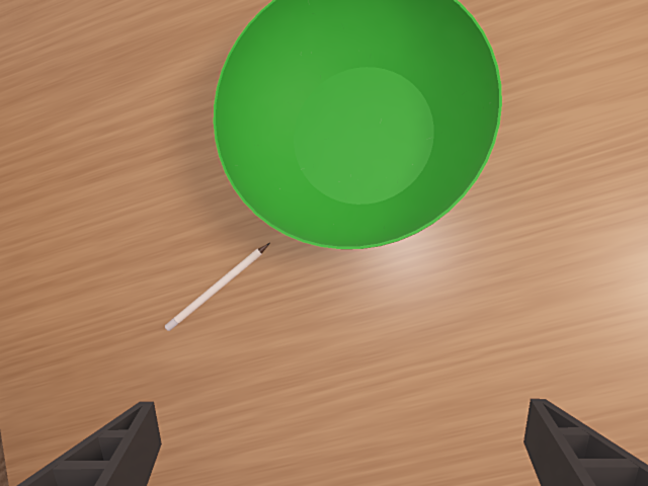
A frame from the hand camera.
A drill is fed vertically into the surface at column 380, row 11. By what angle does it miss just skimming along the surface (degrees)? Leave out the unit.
31

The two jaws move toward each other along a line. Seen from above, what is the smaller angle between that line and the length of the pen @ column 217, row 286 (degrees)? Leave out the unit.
38

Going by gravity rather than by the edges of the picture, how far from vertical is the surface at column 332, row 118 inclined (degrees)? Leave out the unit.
90

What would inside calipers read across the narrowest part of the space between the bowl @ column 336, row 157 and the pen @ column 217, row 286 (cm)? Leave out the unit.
4.7

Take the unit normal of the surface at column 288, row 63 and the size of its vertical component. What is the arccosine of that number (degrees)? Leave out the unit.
51

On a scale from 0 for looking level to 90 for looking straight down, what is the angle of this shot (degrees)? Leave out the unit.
77

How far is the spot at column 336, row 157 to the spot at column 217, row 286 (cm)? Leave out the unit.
16.6

